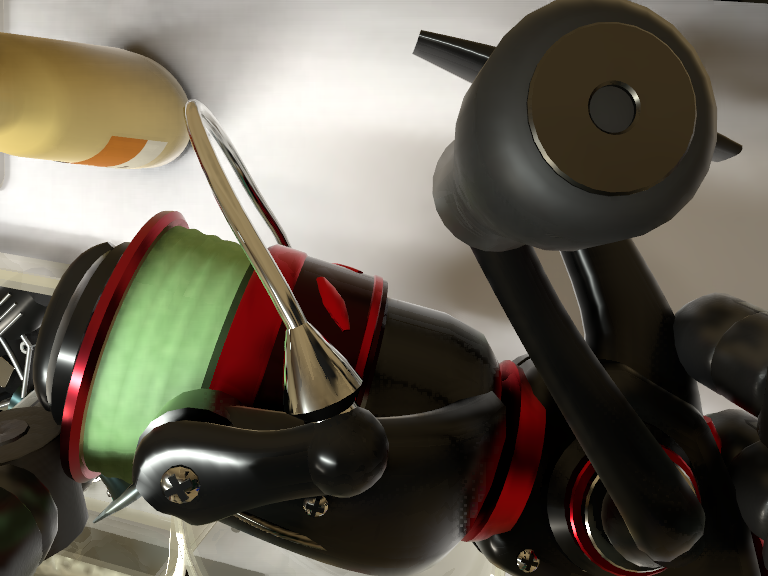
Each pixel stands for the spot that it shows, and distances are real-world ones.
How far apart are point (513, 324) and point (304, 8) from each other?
0.554ft

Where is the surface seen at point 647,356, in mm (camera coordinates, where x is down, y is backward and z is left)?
(12, -116, -45)

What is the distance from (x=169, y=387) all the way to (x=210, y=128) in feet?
0.154

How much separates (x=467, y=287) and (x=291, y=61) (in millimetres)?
94

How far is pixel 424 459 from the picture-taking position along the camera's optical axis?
85mm

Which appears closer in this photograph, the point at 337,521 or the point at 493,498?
the point at 337,521

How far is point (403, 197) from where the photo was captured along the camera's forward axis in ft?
0.720

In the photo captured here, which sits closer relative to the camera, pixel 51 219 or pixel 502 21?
pixel 502 21

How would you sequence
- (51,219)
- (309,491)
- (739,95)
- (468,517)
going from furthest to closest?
(51,219) → (739,95) → (468,517) → (309,491)

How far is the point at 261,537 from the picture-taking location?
8.4 centimetres

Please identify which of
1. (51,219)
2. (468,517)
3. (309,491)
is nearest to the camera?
(309,491)

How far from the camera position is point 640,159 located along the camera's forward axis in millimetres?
40

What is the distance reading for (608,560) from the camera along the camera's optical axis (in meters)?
0.101

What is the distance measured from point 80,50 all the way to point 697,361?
180 mm

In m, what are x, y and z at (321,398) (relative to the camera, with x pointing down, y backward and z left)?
(0.012, -0.074, 0.007)

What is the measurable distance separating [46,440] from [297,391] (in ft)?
0.167

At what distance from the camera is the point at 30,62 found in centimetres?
17.1

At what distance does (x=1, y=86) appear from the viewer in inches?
6.43

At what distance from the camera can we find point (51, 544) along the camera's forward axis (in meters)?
0.101

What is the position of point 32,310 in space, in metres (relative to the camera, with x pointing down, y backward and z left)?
(0.008, -0.238, 0.125)

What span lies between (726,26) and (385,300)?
0.485 feet

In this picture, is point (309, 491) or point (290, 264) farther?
point (290, 264)

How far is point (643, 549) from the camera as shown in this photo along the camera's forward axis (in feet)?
0.300
